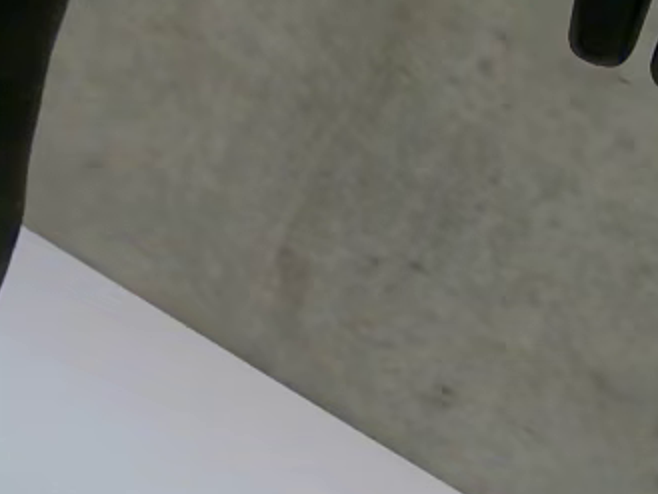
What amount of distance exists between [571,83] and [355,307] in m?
0.276

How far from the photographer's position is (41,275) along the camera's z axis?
768 millimetres

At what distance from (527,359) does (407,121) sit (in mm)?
235

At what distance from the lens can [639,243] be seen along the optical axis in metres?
0.640

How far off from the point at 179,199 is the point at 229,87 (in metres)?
0.122

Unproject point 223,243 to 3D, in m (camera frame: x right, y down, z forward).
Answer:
(-0.102, -0.004, 0.776)

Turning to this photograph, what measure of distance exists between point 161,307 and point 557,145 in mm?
416

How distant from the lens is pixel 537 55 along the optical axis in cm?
65.1

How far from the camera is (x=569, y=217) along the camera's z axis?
65.8 centimetres

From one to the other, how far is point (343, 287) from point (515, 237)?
166mm

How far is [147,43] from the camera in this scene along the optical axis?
779mm

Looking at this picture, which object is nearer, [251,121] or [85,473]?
[85,473]

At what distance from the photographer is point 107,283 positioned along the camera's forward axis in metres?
0.810

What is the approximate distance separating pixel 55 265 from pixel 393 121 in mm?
366

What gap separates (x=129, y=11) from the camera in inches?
30.80

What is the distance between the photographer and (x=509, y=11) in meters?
0.655

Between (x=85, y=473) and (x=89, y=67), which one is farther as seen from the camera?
(x=89, y=67)

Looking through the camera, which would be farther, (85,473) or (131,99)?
(131,99)

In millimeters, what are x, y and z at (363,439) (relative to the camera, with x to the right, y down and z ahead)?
(32, 179, 731)

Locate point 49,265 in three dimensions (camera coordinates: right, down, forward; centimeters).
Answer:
(-27.5, 1.8, 79.1)

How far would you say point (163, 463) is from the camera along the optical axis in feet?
1.932
